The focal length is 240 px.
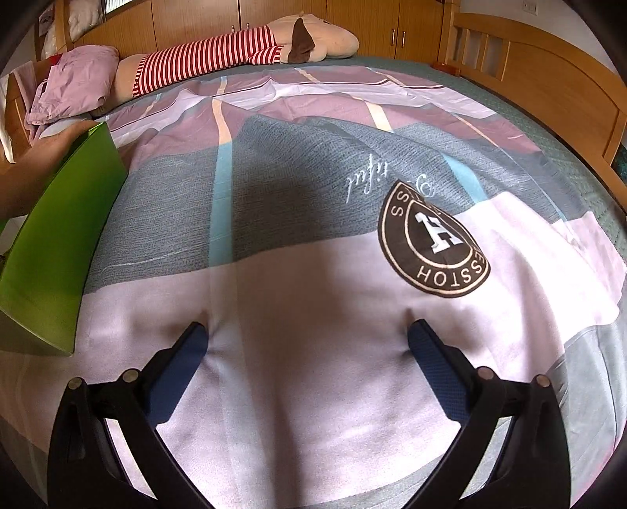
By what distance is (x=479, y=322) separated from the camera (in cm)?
10.2

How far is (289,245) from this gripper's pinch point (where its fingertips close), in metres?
0.04

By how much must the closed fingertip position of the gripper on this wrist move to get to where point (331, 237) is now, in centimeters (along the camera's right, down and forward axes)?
(1.2, -4.7, 1.0)

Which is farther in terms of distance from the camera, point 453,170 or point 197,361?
point 453,170

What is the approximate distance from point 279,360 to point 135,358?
0.259ft

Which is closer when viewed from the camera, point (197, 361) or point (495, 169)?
point (197, 361)

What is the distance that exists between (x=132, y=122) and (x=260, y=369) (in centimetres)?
53.0

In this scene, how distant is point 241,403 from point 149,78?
945 mm

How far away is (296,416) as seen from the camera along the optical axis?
0.273ft

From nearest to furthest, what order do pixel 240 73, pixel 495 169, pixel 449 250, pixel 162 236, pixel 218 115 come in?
pixel 449 250
pixel 162 236
pixel 495 169
pixel 218 115
pixel 240 73

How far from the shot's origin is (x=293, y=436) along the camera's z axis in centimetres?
7.8

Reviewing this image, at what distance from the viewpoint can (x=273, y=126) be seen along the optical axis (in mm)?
185

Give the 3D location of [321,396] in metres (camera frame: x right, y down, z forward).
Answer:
(0.005, 0.059, 0.089)

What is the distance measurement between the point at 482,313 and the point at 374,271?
0.222ft

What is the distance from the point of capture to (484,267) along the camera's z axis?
11.7 centimetres

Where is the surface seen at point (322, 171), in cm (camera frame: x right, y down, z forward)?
(0.9, -6.0, 16.5)

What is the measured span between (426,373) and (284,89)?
15.84 inches

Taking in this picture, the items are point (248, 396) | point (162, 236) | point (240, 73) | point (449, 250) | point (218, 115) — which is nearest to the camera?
point (248, 396)

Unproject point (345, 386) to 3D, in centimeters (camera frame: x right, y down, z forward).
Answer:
(1.5, 5.5, 9.1)

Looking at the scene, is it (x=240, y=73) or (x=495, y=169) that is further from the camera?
(x=240, y=73)

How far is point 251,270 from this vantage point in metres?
0.13

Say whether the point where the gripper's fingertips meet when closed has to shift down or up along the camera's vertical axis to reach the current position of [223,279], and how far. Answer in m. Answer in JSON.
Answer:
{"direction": "up", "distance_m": 0.024}

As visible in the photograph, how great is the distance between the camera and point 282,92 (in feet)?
1.03

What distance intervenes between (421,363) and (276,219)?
11.5 cm

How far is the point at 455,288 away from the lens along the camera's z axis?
0.372 feet

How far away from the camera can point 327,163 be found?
0.535 ft

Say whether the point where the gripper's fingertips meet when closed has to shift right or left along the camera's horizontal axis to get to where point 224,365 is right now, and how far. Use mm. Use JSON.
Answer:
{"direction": "left", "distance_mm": 39}
